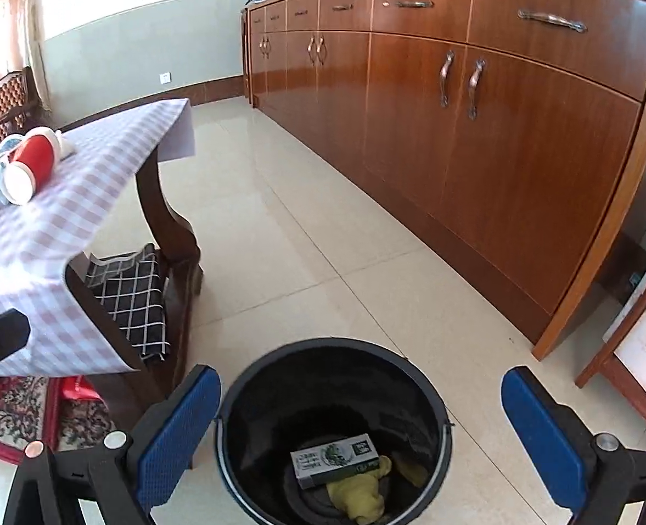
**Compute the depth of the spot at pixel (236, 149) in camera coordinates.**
1551 mm

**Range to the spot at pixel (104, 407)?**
452 mm

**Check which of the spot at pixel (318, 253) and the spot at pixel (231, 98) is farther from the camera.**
the spot at pixel (231, 98)

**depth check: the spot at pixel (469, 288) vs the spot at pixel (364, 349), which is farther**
the spot at pixel (469, 288)

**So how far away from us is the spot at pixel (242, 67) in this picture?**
2426 mm

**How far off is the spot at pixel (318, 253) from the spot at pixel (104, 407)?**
650 mm

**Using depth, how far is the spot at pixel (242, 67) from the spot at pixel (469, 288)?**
2578 mm

